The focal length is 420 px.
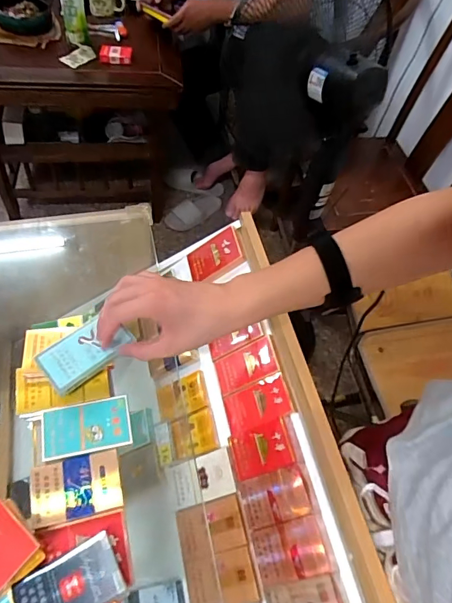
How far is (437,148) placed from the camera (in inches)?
52.54

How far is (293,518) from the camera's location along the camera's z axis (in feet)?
1.639

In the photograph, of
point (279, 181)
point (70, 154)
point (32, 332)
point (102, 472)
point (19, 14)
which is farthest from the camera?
point (279, 181)

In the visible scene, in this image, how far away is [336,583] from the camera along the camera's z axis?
467 mm

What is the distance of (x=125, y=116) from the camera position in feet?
5.006

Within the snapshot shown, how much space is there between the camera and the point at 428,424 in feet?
1.480

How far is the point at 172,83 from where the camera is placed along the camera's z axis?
118.0cm

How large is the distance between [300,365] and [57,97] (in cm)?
104.3

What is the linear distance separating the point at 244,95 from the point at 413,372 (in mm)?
1006

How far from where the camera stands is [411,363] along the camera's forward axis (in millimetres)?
1162

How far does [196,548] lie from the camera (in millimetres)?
546

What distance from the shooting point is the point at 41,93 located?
1.125 metres

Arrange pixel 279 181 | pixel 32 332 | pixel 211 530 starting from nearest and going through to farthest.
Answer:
1. pixel 32 332
2. pixel 211 530
3. pixel 279 181

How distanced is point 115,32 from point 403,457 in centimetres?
137.8

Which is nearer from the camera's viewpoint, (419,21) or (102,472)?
(102,472)

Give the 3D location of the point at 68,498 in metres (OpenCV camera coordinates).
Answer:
(-0.154, 0.192, 0.412)

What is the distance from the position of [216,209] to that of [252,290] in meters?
1.424

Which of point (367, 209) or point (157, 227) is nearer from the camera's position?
point (367, 209)

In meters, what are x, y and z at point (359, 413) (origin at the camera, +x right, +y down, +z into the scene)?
(0.426, 0.358, 1.409)

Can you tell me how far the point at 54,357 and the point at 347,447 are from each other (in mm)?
395

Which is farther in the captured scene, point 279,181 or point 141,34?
point 279,181

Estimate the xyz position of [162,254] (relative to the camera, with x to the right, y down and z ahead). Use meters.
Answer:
(-0.269, -0.198, 1.746)

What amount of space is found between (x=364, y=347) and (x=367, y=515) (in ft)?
2.378
